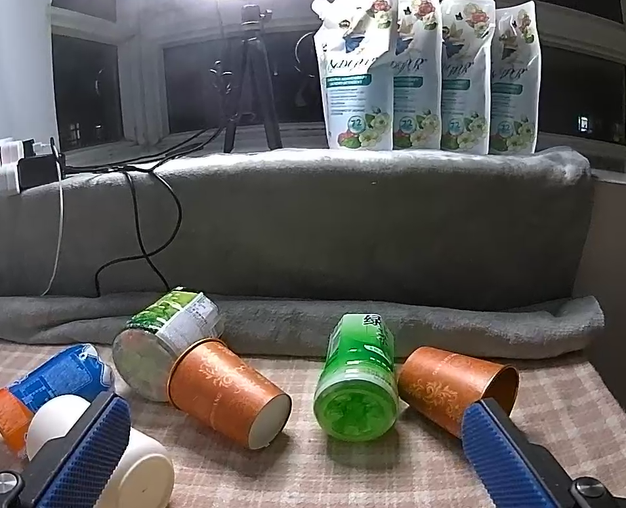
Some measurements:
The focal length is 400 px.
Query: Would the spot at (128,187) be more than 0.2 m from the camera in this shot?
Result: Yep
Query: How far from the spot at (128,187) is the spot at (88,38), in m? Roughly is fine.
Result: ~0.75 m
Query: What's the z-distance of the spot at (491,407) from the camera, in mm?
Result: ~97 mm
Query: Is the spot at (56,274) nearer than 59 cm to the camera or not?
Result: Yep
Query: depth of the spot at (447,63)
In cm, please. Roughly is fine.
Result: ~46 cm
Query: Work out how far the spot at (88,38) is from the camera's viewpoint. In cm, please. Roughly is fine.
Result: ~83 cm
